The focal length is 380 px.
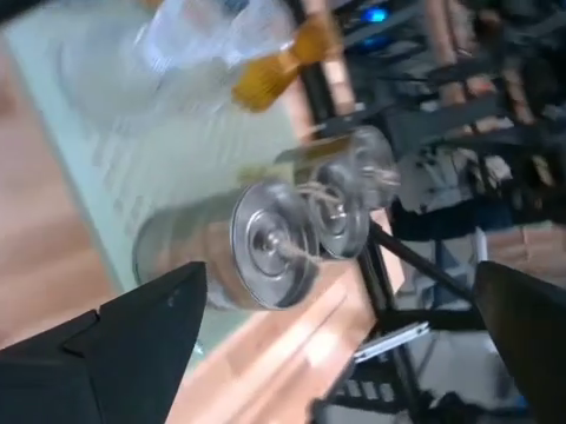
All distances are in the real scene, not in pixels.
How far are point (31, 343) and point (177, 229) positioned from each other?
0.186 m

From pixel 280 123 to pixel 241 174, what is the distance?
0.320 feet

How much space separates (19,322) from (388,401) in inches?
28.86

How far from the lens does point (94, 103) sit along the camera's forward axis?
0.806 ft

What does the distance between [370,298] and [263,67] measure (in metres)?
0.592

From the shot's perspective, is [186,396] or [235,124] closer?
[235,124]

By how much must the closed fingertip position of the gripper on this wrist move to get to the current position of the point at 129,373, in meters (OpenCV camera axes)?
(-0.046, 0.010, -0.037)

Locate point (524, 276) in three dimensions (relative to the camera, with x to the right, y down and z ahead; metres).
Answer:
(0.059, 0.016, 0.088)

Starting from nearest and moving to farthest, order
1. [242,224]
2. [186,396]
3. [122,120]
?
[242,224]
[122,120]
[186,396]

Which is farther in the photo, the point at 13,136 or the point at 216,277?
the point at 13,136

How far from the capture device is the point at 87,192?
9.80 inches

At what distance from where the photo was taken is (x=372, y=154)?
341mm

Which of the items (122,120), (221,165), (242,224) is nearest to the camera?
(242,224)

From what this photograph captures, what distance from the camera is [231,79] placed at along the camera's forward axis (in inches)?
13.73

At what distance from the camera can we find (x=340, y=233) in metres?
0.280

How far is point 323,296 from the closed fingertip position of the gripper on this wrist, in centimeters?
59.3

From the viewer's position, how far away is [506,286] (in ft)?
0.291

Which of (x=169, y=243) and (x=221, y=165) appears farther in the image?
(x=221, y=165)

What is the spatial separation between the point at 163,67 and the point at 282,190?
0.103 m

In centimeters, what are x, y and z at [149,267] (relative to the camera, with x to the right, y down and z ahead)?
(-8.7, 3.7, 25.6)

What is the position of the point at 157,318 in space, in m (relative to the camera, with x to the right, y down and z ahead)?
(-0.026, 0.022, 0.081)

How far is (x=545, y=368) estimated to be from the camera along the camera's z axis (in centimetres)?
7.6

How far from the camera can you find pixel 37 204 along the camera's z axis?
0.359m

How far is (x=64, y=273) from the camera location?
368 mm

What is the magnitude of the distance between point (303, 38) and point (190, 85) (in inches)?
4.07

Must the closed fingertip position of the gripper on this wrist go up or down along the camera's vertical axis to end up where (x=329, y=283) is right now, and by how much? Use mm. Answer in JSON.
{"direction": "down", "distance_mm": 112}

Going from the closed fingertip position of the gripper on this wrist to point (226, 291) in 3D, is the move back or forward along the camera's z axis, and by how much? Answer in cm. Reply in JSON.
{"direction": "forward", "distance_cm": 11.6}
